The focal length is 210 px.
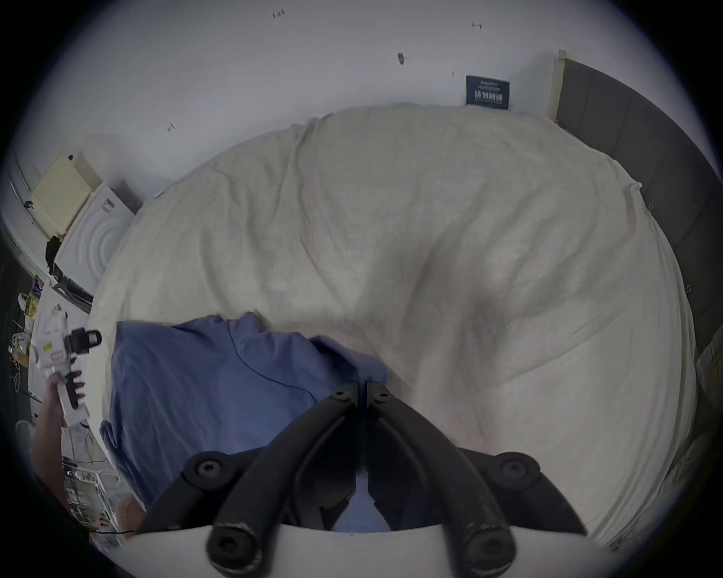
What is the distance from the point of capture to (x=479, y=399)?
0.471ft

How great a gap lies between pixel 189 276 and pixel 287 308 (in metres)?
0.227

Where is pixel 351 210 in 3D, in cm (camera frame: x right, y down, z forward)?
(-1.4, -10.4, 26.9)

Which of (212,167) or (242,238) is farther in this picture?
(212,167)

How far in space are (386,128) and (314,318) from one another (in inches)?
18.03

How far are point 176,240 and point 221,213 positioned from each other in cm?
15.2

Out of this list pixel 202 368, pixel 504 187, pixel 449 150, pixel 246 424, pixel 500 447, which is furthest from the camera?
pixel 449 150

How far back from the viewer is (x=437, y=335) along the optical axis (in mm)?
172

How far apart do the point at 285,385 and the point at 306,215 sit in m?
0.220

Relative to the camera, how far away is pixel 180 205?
46.4 centimetres

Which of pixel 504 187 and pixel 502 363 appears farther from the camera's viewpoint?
pixel 504 187

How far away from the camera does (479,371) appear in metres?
0.154

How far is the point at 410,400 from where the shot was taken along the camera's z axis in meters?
0.154

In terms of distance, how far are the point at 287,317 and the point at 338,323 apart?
0.189 feet

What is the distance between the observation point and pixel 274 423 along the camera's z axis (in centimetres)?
15.5

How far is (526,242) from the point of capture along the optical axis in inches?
7.78

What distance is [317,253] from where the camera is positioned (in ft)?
0.795

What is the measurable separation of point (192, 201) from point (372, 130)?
51.1 cm

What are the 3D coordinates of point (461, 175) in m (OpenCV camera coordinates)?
(0.151, -0.171, 0.270)

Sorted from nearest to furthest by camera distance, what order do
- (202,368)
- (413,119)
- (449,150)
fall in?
(202,368)
(449,150)
(413,119)

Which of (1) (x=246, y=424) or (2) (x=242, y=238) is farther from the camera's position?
(2) (x=242, y=238)

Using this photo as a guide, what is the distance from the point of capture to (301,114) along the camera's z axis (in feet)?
1.944

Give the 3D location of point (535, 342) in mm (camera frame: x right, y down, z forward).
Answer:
(161, 49, 151)
